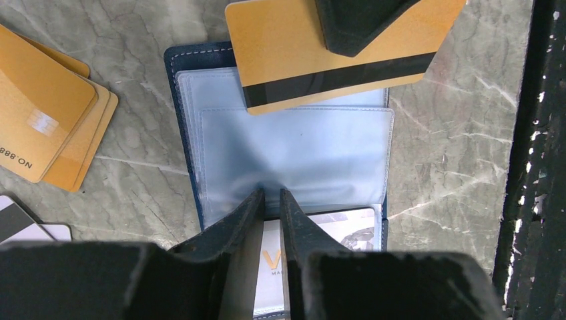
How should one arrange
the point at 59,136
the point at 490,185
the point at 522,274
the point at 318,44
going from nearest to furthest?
1. the point at 318,44
2. the point at 59,136
3. the point at 490,185
4. the point at 522,274

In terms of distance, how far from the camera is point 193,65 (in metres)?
0.126

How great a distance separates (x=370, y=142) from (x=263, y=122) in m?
0.056

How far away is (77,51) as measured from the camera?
12.3 centimetres

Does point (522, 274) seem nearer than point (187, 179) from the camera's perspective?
No

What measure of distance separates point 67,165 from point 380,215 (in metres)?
0.161

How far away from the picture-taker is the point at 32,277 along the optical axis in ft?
0.104

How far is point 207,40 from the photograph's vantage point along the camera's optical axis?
0.129 metres

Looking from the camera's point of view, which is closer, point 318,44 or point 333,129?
point 318,44

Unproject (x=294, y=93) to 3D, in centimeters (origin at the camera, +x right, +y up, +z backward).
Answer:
(0.5, 3.0, -12.6)

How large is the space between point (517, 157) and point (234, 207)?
0.169 meters

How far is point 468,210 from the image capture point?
0.177 metres

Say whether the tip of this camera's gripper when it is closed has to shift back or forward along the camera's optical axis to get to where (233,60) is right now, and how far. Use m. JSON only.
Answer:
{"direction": "back", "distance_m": 0.022}

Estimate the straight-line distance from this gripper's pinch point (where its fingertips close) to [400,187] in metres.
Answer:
0.076

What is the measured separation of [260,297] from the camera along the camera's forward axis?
165mm

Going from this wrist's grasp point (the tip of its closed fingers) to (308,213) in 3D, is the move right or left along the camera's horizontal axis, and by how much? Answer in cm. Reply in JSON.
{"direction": "right", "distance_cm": 2.0}

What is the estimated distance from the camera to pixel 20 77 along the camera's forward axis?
0.392 ft

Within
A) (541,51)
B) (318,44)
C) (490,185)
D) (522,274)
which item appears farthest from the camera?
(522,274)

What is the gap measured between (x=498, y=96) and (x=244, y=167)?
5.65 inches

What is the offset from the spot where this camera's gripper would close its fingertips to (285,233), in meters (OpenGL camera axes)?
(0.007, -0.005, 0.058)

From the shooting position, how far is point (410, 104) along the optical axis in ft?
0.495

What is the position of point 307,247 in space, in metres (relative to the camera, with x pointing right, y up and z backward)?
(0.007, -0.023, -0.077)

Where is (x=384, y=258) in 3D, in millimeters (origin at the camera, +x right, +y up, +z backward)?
(12, -11, -33)

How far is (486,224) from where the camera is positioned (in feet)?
0.600

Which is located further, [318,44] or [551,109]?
[551,109]

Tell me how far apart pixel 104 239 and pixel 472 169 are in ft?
0.689

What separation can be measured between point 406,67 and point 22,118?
0.551 feet
